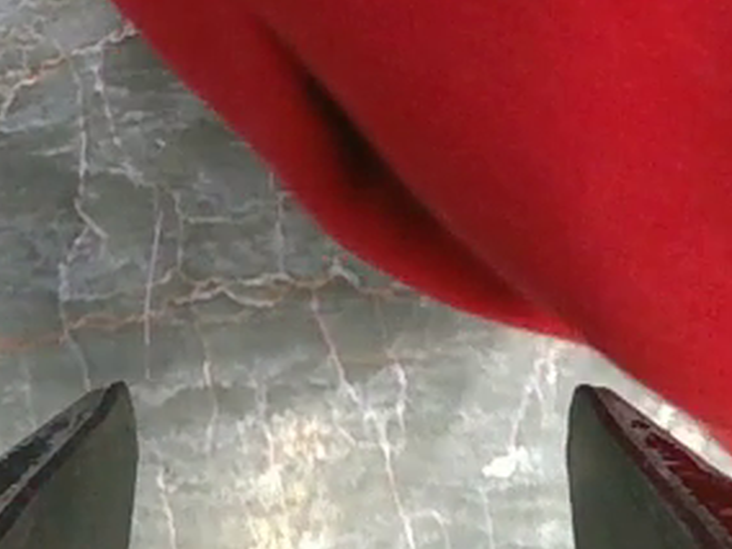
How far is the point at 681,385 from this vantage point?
15.9 cm

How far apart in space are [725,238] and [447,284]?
0.130 feet

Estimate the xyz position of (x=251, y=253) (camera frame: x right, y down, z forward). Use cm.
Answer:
(-1.6, -0.3, 15.4)

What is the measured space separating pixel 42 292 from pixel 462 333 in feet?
0.20

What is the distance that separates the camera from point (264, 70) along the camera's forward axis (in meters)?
0.14

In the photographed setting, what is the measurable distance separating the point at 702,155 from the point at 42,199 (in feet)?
0.29

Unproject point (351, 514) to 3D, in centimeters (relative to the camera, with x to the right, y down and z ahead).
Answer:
(-0.2, 3.7, 17.0)

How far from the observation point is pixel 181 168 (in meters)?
0.15

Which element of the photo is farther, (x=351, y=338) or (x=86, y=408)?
(x=351, y=338)

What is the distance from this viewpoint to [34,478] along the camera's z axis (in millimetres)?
110

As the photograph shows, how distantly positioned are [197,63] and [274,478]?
6.2 cm

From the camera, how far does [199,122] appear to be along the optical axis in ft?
0.48

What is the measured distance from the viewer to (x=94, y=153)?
0.474 feet

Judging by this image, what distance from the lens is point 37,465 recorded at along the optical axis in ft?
0.37

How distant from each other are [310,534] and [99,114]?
2.77 inches

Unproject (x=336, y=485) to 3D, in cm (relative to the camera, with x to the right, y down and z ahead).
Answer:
(-0.5, 3.2, 16.8)

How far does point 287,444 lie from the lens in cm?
16.4

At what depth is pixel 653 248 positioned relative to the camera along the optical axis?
0.15 m

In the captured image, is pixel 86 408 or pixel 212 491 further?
pixel 212 491
